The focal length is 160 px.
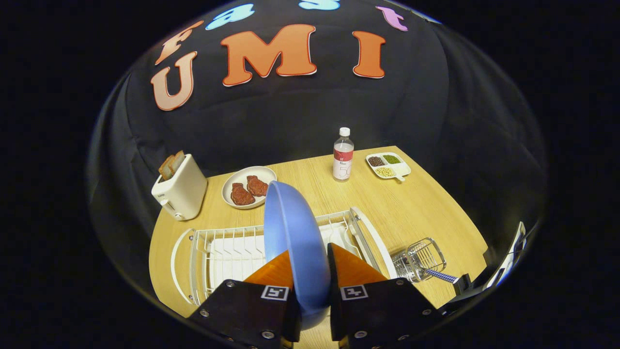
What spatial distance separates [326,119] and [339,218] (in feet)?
1.458

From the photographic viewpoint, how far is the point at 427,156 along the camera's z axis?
0.817 metres

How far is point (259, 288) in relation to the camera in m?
0.062

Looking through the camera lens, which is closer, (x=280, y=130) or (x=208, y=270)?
(x=208, y=270)

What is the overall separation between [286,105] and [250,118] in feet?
0.479

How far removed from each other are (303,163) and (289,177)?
10.1 centimetres

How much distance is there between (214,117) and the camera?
0.485 metres

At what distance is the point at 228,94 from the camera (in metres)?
0.437

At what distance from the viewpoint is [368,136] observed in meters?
0.682

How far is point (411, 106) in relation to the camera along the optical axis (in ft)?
1.912

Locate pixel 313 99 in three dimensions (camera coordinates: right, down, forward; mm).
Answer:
(-3, -350, 524)

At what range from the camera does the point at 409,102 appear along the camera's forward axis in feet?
1.856

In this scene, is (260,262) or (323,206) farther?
(323,206)

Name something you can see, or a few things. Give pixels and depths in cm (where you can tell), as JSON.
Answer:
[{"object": "clear wire basket", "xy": [420, 259]}, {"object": "wooden table", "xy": [426, 213], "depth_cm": 36.8}, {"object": "water bottle", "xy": [343, 155]}, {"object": "white toaster", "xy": [180, 191], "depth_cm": 32.6}, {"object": "white wire dish rack", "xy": [232, 247]}, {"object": "blue checked handle", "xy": [440, 275]}]

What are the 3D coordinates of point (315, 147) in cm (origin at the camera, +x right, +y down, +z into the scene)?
(0.3, -16.8, 67.5)

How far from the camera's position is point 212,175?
0.669 meters

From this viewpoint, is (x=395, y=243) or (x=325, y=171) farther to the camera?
(x=325, y=171)

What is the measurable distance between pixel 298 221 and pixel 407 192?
18.01 inches
